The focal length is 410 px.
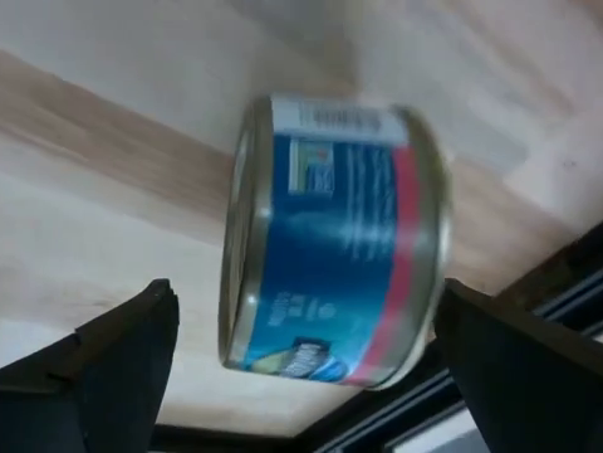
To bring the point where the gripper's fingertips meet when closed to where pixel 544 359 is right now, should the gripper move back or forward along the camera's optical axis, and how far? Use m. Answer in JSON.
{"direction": "back", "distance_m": 0.038}

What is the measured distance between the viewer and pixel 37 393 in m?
0.048

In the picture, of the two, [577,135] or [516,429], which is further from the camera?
[577,135]

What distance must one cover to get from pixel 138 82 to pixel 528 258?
20.4cm

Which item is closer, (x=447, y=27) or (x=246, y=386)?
(x=447, y=27)

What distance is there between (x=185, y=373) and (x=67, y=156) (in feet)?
0.535

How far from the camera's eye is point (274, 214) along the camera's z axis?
0.087 m

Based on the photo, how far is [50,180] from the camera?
0.147 m

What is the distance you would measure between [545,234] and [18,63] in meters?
0.233

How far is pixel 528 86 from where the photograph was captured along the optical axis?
150 mm

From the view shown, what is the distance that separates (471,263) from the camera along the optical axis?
0.216 m

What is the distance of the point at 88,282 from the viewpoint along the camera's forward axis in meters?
0.186

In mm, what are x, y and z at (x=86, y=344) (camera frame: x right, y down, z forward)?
(-37, 20, 67)

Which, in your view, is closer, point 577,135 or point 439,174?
point 439,174

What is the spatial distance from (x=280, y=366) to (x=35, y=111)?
11.6cm

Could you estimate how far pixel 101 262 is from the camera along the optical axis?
0.586 feet

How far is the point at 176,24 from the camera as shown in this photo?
120 millimetres

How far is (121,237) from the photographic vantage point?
17.1 cm

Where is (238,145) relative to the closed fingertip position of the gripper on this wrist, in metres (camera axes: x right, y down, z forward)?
(-0.024, -0.050, 0.040)

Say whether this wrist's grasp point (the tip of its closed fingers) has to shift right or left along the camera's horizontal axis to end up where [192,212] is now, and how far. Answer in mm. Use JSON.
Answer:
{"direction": "left", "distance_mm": 47}

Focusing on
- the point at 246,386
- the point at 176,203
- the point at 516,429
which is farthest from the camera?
the point at 246,386

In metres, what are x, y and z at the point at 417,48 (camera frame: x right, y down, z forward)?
(0.038, -0.058, 0.137)

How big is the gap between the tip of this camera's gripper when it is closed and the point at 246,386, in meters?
0.192

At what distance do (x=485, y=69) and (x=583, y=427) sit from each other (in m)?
0.117

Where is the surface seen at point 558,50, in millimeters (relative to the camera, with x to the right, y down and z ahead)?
(85, -59, 143)

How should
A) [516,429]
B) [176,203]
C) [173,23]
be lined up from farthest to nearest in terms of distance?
1. [176,203]
2. [173,23]
3. [516,429]

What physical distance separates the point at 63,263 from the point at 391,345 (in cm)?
15.1
